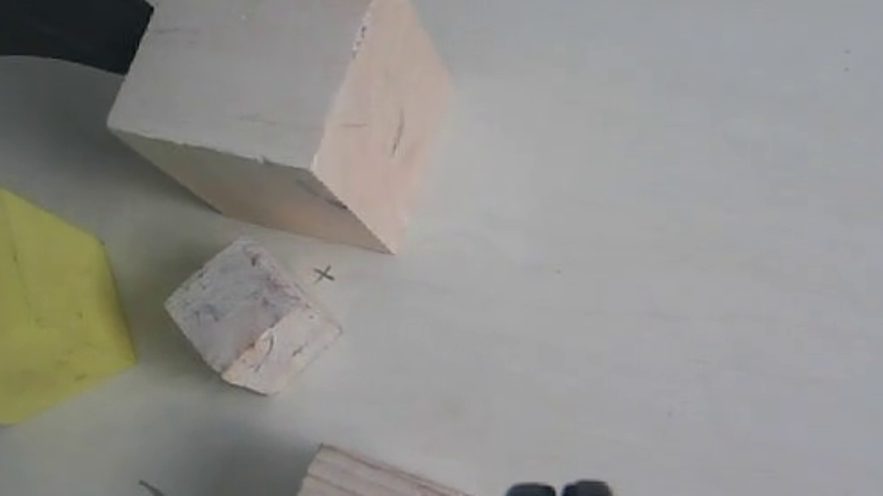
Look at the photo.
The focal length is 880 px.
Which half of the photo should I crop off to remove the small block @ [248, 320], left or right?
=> Left.
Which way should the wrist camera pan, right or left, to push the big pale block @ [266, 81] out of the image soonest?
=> Right.
